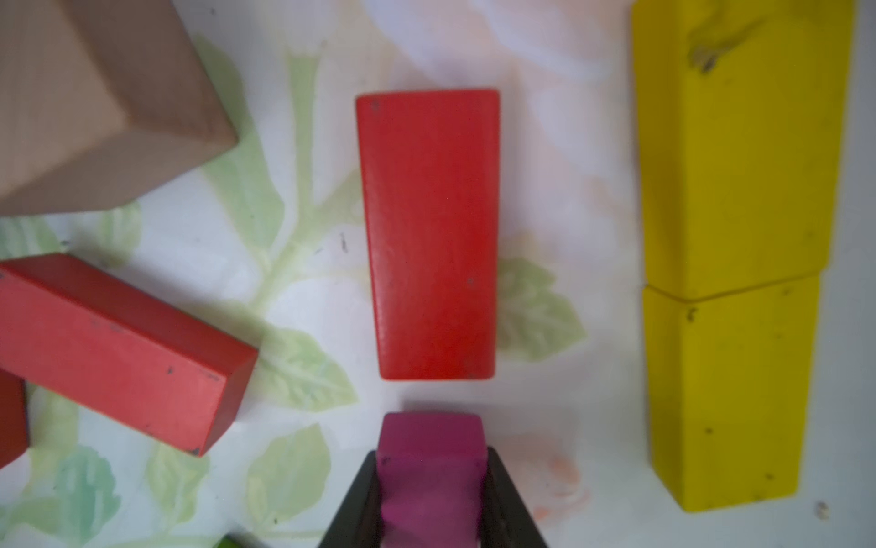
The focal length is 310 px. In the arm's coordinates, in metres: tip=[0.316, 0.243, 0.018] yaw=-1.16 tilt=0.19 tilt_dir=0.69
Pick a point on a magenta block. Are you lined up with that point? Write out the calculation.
Magenta block: at (433, 446)
Spot straight below the gripper: (431, 461)
Offset right in the image ≈ 0.001 m
Offset up in the image ≈ 0.015 m
Image right, in the arm's axes = (cos(yaw), sin(yaw)) = (cos(-1.16), sin(-1.16)) = (0.399, -0.917)
Image up, in the arm's axes = (-sin(yaw), cos(yaw)) = (0.917, 0.399)
Move = offset right * image right + offset up * image up = 0.001 * (0.399, -0.917) + 0.015 * (0.917, 0.399) = (0.014, 0.005) m
Goal = tip + move = (0.316, 0.243) + (0.014, 0.005) = (0.330, 0.248) m
Distance to move = sqrt(0.014^2 + 0.005^2) = 0.015 m
Lined up (within 0.02 m)? 0.015 < 0.02, so yes
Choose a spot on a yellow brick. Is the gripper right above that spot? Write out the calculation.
Yellow brick: at (731, 345)
Spot straight below the gripper: (431, 461)
Offset right in the image ≈ 0.070 m
Offset up in the image ≈ 0.044 m
Image right, in the arm's axes = (cos(yaw), sin(yaw)) = (cos(-1.16), sin(-1.16)) = (0.399, -0.917)
Image up, in the arm's axes = (-sin(yaw), cos(yaw)) = (0.917, 0.399)
Move = offset right * image right + offset up * image up = 0.070 * (0.399, -0.917) + 0.044 * (0.917, 0.399) = (0.068, -0.047) m
Goal = tip + move = (0.316, 0.243) + (0.068, -0.047) = (0.384, 0.196) m
Distance to move = sqrt(0.068^2 + (-0.047)^2) = 0.083 m
Lined up (within 0.02 m)? 0.083 >= 0.02, so no
